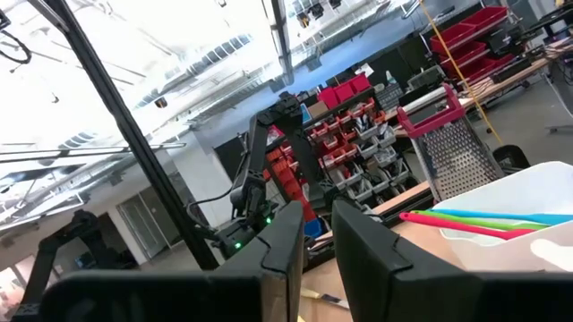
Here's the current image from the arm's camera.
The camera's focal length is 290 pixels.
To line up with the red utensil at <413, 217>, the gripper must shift right.
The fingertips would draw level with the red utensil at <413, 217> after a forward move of 303 mm.
